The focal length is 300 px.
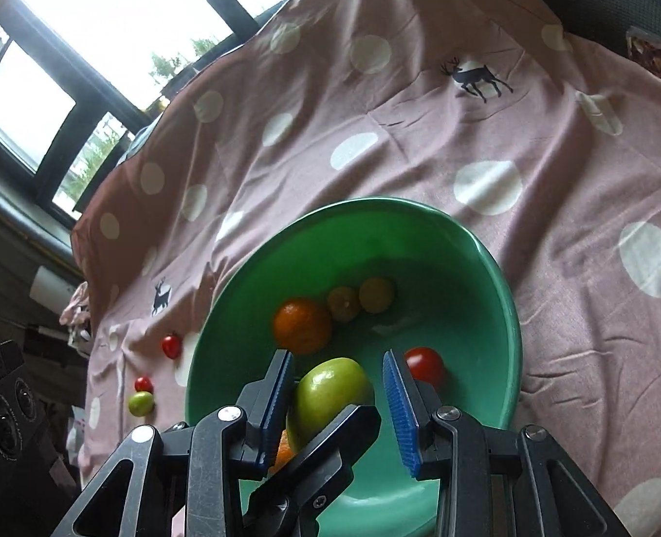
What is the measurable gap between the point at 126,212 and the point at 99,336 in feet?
1.000

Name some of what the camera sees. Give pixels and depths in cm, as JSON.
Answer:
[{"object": "small green fruit", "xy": [141, 404], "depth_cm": 31.0}, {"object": "green bowl", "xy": [372, 202], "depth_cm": 17.2}, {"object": "red tomato", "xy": [172, 346], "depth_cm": 33.8}, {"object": "cherry tomato", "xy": [424, 365], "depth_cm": 15.7}]

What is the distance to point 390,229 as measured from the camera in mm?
184

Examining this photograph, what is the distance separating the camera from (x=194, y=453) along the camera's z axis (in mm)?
58

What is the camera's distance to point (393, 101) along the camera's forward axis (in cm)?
36.1

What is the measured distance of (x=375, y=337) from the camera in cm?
20.9

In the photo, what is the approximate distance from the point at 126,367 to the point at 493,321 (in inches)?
19.11

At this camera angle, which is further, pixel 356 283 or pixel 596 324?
pixel 356 283

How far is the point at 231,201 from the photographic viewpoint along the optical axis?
0.450 metres

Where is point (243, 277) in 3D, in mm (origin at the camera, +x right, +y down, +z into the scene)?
(-64, 7, 215)

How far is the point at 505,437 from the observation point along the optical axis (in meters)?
0.065

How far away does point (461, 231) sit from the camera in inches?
5.11

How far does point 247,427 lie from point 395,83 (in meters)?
0.434

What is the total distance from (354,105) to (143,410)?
51.7 cm

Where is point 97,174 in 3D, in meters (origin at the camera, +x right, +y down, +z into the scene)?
(-1.091, -0.452, 1.041)

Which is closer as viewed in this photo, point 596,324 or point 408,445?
point 408,445

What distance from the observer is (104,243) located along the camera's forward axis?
1.975 ft

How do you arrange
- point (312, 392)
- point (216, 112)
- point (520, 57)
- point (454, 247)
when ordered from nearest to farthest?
point (312, 392)
point (454, 247)
point (520, 57)
point (216, 112)
